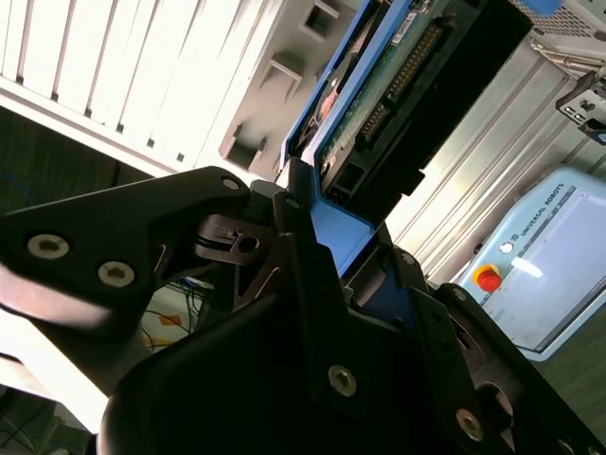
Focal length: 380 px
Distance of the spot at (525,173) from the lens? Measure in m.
around 0.486 m
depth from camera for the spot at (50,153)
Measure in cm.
around 134.9 cm
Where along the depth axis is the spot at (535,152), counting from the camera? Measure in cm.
around 47.1 cm
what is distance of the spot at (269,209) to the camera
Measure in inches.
around 4.6 in
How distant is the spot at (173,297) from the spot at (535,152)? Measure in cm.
around 135.8 cm
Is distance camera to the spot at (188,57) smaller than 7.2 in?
no
